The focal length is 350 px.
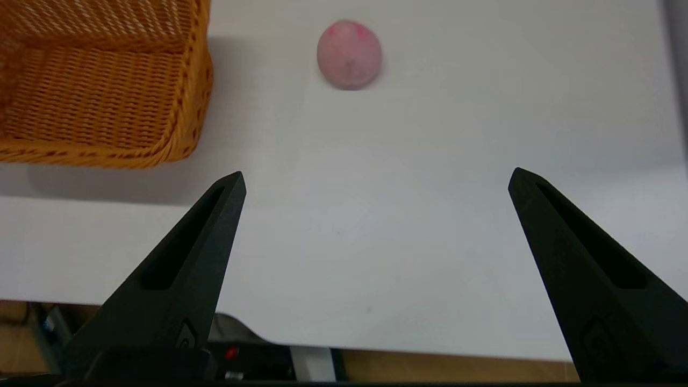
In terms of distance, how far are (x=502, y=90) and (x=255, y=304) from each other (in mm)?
327

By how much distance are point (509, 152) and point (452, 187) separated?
6.8 cm

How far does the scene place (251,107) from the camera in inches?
14.76

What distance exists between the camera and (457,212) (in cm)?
33.2

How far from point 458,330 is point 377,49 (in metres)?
0.28

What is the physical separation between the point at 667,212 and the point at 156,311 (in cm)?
41.8

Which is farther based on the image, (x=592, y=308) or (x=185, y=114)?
(x=185, y=114)

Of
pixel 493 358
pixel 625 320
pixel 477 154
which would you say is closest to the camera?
pixel 625 320

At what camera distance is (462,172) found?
0.34 metres

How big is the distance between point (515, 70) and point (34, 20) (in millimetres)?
519

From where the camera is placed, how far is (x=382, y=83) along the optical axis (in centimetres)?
37.1

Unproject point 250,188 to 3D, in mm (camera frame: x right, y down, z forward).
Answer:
(-95, -7, 352)

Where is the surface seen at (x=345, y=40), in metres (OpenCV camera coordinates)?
(0.001, -0.151, 0.336)

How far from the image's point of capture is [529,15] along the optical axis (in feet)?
1.24

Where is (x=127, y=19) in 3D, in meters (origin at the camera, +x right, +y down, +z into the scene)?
(-0.228, -0.185, 0.361)

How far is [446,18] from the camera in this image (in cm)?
38.5

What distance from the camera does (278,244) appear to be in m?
0.34

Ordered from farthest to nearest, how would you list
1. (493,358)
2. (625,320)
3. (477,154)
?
(477,154), (493,358), (625,320)

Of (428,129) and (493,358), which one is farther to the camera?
(428,129)

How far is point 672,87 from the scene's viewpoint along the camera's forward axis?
0.35 meters

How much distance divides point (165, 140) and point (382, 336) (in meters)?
0.25

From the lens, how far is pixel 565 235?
0.09 m

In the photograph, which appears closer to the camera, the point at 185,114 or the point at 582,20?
the point at 185,114
